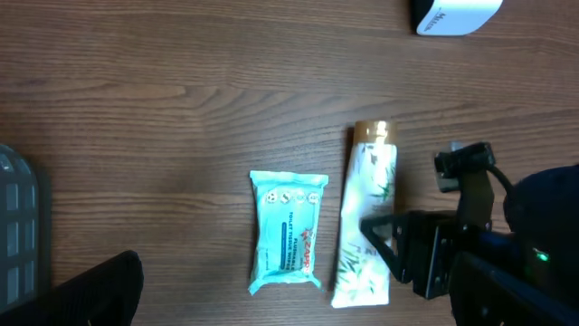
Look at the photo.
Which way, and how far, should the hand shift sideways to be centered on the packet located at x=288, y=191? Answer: left: 0.3 centimeters
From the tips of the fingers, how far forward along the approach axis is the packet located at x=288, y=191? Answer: 20.3 centimeters
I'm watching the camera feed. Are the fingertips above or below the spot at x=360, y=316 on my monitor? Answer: above
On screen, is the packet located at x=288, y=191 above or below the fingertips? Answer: above
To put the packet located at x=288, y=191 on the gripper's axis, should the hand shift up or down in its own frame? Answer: down
